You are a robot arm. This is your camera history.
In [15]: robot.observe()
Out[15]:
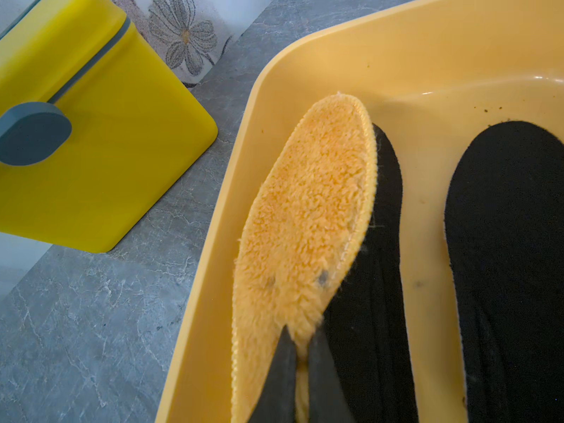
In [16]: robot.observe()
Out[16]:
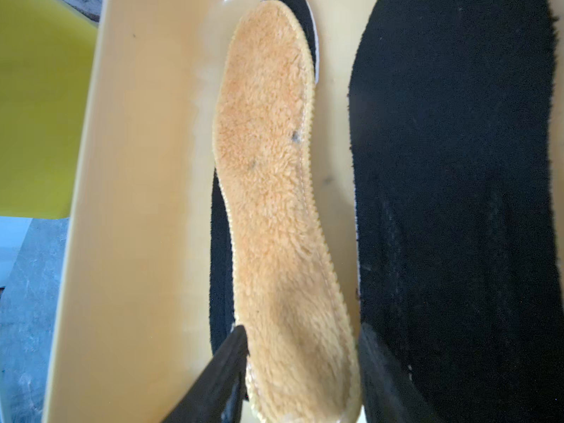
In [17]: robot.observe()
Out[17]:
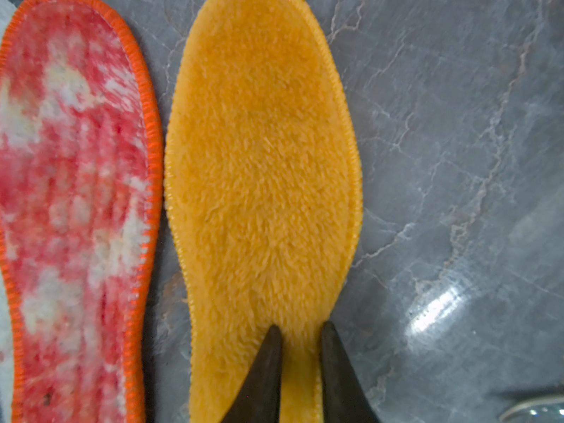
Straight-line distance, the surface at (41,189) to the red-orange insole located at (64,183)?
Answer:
It's about 1.4 centimetres.
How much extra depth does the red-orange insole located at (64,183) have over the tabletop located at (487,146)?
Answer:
The red-orange insole located at (64,183) sits 4.0 centimetres further back.
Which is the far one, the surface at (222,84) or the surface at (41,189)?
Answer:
The surface at (41,189) is the more distant one.
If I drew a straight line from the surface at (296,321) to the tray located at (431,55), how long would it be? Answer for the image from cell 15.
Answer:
Looks like 20.3 centimetres.
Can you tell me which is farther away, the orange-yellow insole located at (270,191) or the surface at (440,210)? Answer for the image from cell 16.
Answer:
The orange-yellow insole located at (270,191), by depth.
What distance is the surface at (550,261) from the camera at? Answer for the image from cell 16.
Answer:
Depth: 7.9 centimetres.
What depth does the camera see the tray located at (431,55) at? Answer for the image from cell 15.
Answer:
Its depth is about 17.1 centimetres.
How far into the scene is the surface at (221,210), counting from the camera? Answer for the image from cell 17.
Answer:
Looks like 9.8 centimetres.
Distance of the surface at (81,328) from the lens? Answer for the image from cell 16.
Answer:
12.9 centimetres or so.
